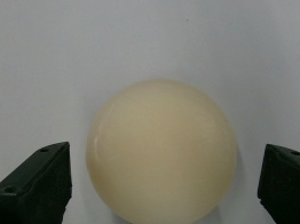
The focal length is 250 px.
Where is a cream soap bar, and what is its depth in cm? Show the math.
Position in the image: (161, 154)
Endpoints: (86, 154), (236, 154)
Span in pixels = 236 − 86 = 150 px
Real span ≈ 6.3 cm
Depth = focal length × real span ÷ span in pixels = 250 × 6.3 ÷ 150 = 10.5 cm
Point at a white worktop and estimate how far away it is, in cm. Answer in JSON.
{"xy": [14, 69], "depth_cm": 14.1}
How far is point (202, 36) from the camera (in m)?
0.141
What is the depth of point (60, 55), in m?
0.141
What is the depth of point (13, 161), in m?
0.138
